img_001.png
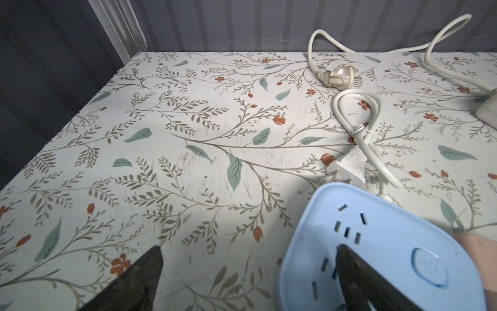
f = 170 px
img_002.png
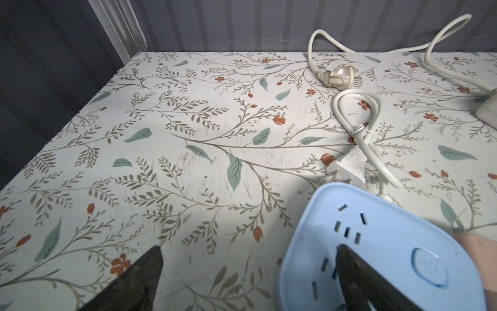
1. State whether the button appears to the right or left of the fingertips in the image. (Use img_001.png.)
right
